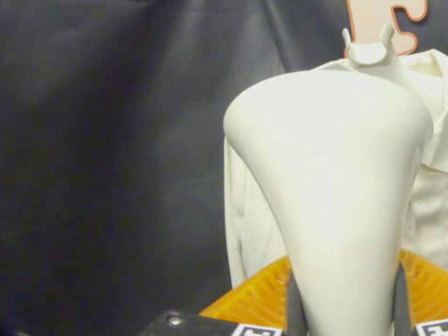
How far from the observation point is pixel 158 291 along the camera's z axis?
1.652 feet

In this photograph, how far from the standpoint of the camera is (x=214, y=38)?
602 mm

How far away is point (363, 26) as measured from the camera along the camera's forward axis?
54.0cm

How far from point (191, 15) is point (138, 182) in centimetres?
39.7

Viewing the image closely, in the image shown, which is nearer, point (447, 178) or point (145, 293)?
point (447, 178)

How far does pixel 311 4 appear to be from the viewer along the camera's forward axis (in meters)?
0.602

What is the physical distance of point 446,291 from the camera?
0.253ft

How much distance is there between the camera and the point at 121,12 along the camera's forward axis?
474mm

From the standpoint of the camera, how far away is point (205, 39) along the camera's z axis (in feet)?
1.931

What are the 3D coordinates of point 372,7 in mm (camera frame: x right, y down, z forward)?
(305, -411, 517)

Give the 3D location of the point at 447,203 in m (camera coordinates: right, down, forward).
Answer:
(0.200, 0.048, 0.223)

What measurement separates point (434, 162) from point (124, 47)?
20.50 inches

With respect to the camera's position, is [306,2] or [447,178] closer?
[447,178]

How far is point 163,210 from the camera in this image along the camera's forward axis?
1.736 ft

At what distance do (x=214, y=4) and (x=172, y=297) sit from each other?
2.301 feet

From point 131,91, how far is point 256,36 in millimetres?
362

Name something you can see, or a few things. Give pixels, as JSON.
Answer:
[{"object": "smooth cream garment steamer", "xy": [335, 188]}]

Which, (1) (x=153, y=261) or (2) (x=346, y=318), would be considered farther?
(1) (x=153, y=261)
